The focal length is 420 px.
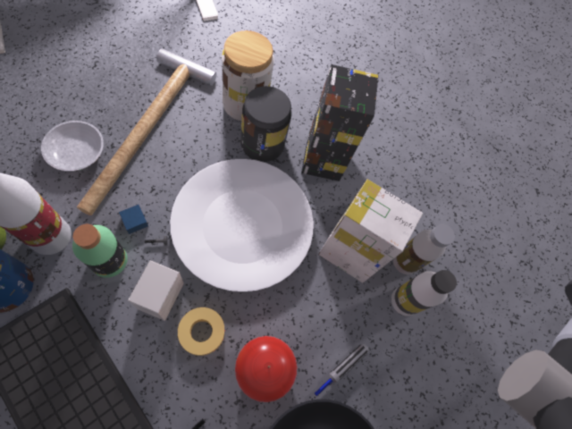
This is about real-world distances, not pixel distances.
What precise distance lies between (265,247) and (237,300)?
0.096 metres

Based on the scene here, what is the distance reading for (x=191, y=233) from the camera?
0.657m

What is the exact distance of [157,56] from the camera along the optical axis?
768 millimetres

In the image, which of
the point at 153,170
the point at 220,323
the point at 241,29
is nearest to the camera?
the point at 220,323

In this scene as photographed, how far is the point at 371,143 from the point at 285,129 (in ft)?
0.655

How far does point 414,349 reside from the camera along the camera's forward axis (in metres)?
0.642

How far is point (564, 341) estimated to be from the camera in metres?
0.414

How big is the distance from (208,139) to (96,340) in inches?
14.52

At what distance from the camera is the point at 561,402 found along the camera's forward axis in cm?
34.6

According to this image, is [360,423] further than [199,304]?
No

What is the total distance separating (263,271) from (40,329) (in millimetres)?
318

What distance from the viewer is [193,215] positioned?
0.670 meters

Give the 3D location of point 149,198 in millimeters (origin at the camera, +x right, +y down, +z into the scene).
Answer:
(-223, -26, 682)

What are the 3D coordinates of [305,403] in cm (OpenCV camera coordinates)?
(2.5, 24.5, 53.9)

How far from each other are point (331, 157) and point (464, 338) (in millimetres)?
356

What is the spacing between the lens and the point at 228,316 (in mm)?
626

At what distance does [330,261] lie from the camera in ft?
2.221

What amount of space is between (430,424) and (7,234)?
2.259 feet

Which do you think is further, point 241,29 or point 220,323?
point 241,29

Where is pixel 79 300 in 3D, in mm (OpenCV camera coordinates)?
(-301, 126, 608)

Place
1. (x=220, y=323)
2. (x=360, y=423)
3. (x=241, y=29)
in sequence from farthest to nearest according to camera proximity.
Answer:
(x=241, y=29) > (x=220, y=323) > (x=360, y=423)

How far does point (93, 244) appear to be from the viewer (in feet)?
1.744

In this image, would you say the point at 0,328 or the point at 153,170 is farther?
the point at 153,170
